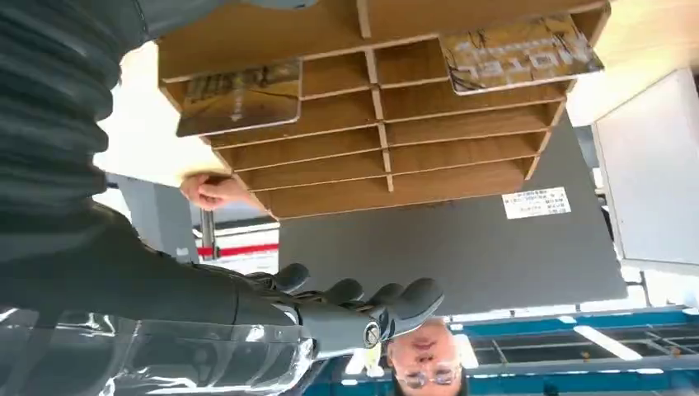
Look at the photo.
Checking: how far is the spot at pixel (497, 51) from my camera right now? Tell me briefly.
Maybe 13.6 centimetres.
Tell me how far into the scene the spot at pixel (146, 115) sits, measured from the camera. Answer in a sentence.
The depth is 37.4 centimetres.
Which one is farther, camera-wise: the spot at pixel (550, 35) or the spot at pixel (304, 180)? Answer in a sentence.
The spot at pixel (304, 180) is farther.
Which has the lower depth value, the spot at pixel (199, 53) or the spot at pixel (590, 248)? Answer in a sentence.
I'd say the spot at pixel (199, 53).
